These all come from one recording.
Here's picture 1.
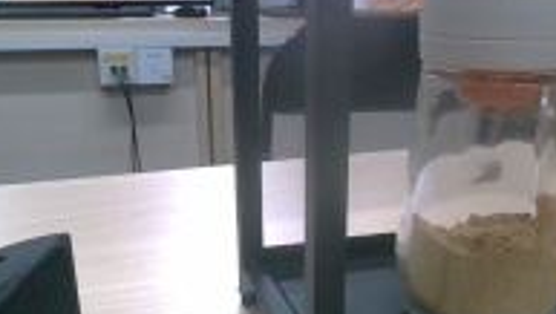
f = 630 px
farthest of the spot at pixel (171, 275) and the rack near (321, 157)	spot at pixel (171, 275)
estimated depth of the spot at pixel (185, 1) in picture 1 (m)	2.009
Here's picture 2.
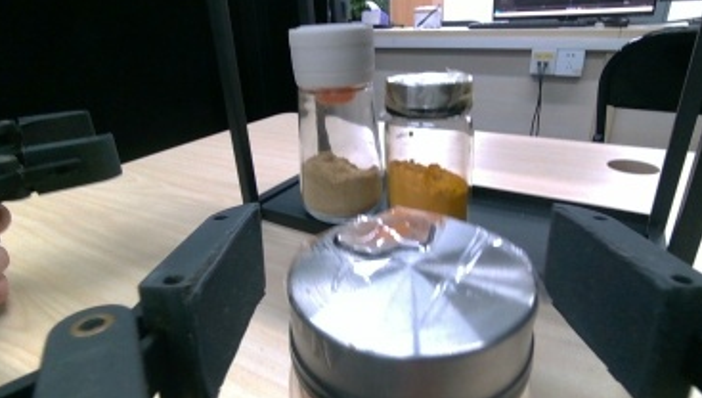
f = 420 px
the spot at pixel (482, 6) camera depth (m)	3.907
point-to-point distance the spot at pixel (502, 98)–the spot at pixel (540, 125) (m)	0.186
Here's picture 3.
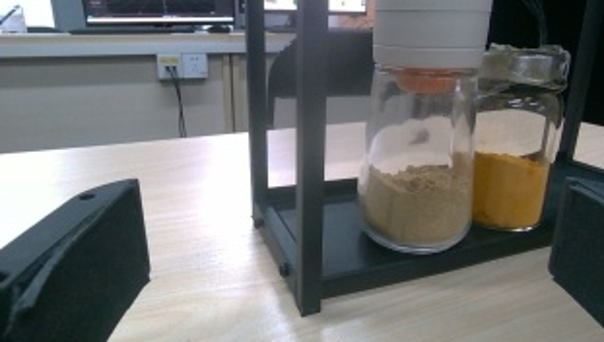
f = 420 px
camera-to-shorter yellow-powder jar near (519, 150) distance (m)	0.276
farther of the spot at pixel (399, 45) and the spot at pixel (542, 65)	spot at pixel (542, 65)
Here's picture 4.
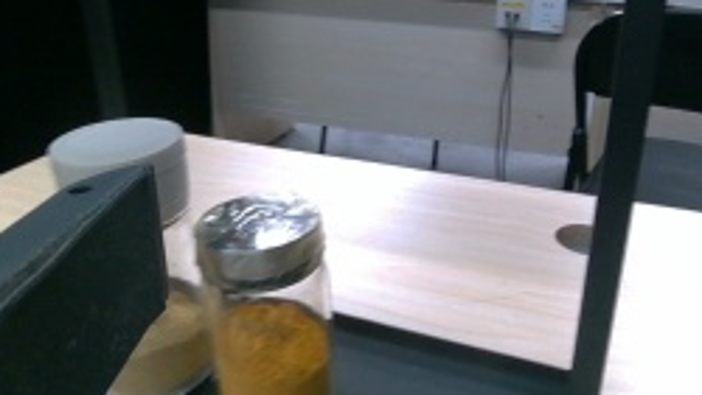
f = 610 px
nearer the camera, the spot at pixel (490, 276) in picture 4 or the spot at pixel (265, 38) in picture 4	spot at pixel (490, 276) in picture 4
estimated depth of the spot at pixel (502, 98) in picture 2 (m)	1.668
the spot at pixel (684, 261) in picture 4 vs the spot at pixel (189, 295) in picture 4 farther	spot at pixel (684, 261) in picture 4
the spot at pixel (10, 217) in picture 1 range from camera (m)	0.490
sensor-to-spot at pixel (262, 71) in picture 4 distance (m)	2.012
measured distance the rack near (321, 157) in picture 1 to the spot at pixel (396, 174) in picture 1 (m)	0.406
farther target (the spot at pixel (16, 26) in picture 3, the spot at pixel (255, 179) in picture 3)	spot at pixel (16, 26) in picture 3
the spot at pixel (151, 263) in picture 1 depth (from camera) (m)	0.394
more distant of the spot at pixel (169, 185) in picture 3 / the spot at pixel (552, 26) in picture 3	spot at pixel (552, 26) in picture 3
